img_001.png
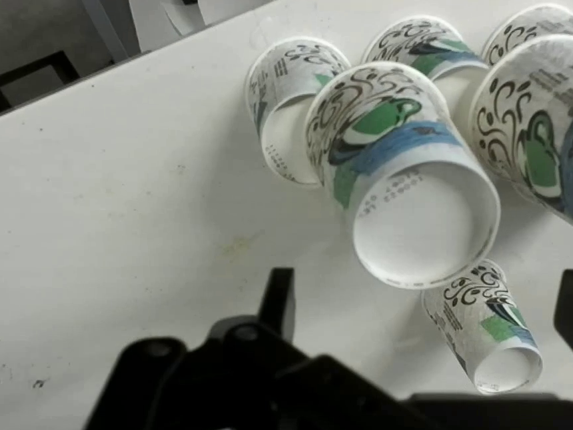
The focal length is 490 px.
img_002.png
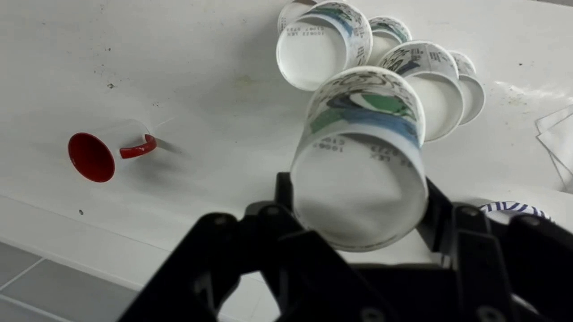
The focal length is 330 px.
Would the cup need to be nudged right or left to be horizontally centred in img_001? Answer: left
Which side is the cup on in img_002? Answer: left
